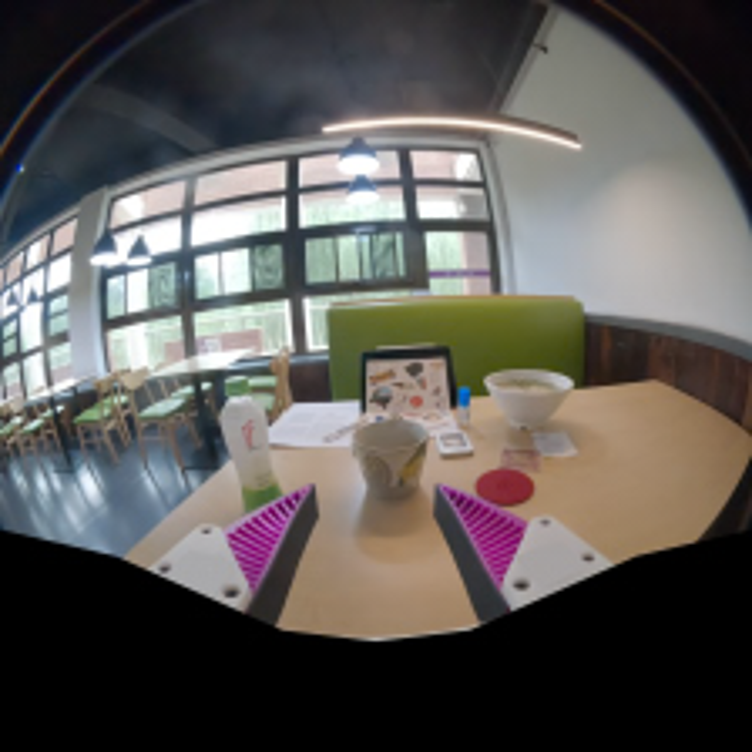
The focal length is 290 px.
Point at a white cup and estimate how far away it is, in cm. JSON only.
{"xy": [394, 458], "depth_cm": 36.0}
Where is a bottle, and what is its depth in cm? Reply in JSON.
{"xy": [250, 451], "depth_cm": 32.2}
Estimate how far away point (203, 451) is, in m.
2.242
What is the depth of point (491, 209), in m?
2.902
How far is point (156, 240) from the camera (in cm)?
251.7
